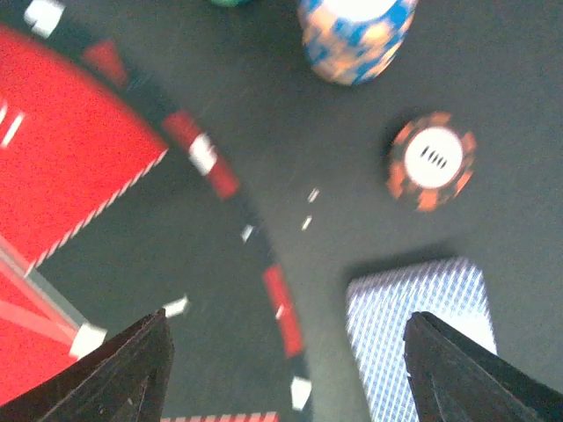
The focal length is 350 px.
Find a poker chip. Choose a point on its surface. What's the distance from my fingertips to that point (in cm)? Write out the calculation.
Where the fingertips would meet: pixel (287, 331), depth ~ 9.6 cm
Poker chip: pixel (433, 153), depth ~ 15.9 cm
Forward = object depth - fingertip depth = 15.9 - 9.6 = 6.3 cm
Right of the fingertips ~ 6.9 cm
Down from the fingertips ~ -6.0 cm
Straight-line distance = sqrt(forward**2 + right**2 + down**2) = sqrt(6.3**2 + 6.9**2 + (-6.0)**2) = 11.1 cm
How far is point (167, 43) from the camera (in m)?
0.16
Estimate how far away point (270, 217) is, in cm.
16.8
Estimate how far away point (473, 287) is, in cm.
15.7
